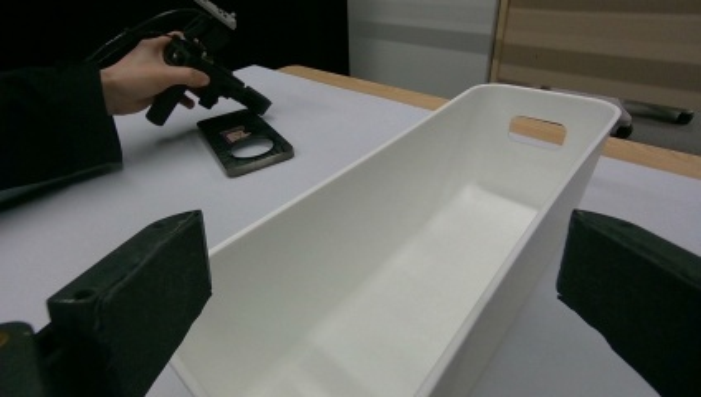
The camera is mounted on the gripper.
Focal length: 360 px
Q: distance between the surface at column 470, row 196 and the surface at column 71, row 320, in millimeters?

300 millimeters.

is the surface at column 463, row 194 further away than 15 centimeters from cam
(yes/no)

Yes.

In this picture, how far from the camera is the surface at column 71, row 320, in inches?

2.1 inches.

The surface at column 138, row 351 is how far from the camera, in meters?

0.063 meters.

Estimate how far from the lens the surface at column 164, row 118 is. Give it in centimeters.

43.6 centimeters.

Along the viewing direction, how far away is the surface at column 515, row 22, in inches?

51.9 inches.

